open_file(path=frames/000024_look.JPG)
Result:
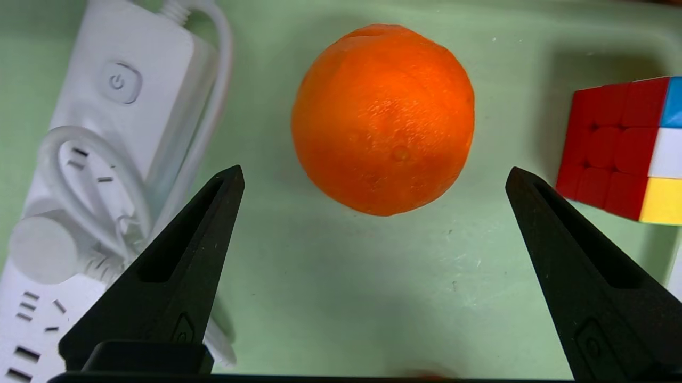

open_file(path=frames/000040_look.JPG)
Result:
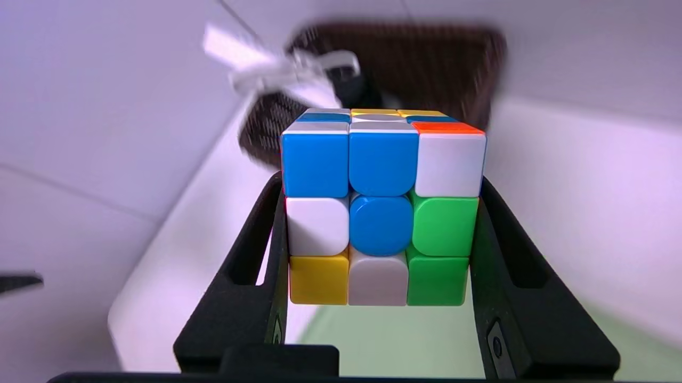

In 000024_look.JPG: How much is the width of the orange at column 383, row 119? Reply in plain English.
Maybe 7.1 centimeters.
